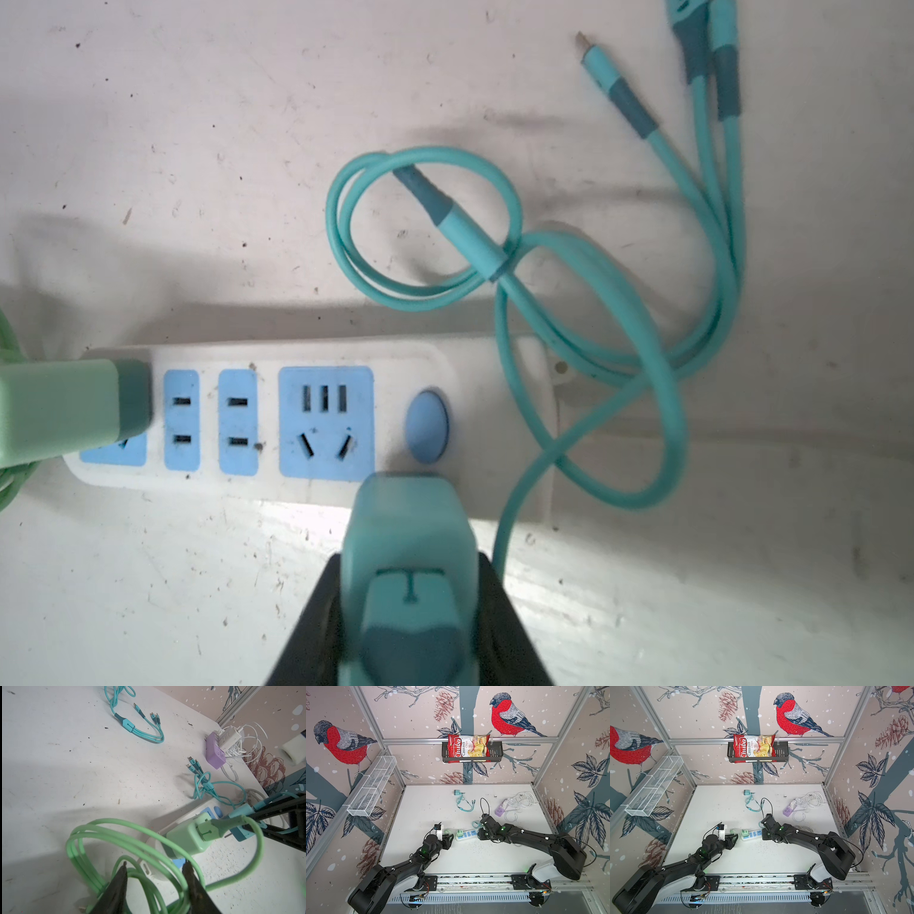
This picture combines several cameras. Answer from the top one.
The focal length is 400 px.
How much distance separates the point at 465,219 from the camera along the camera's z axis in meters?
0.123

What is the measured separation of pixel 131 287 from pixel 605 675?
0.238 m

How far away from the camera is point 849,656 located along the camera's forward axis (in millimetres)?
131

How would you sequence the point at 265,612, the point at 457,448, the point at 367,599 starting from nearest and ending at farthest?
1. the point at 367,599
2. the point at 457,448
3. the point at 265,612

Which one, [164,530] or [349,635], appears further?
[164,530]

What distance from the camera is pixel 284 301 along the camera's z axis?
0.157 metres

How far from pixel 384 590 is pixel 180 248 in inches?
6.62

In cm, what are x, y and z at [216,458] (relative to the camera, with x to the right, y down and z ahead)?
(-8.4, 3.7, 13.1)

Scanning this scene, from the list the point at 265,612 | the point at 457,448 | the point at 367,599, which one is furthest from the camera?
the point at 265,612

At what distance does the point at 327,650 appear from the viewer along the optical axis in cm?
6.3

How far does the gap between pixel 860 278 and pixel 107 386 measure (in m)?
0.235

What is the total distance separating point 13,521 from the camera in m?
0.181

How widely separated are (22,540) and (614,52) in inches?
13.13

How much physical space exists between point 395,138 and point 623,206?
0.085m

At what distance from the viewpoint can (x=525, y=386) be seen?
0.123 metres

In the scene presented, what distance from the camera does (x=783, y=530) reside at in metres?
0.133

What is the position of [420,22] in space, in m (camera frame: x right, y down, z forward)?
(-0.014, -0.114, 0.152)

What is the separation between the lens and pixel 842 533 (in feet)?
0.430

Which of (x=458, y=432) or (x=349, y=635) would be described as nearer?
(x=349, y=635)

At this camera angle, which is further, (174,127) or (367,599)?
(174,127)

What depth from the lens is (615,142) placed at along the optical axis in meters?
0.141

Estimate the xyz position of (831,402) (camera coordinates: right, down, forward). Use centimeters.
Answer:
(10.8, 1.6, 13.2)

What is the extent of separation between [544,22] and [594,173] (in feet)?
0.177
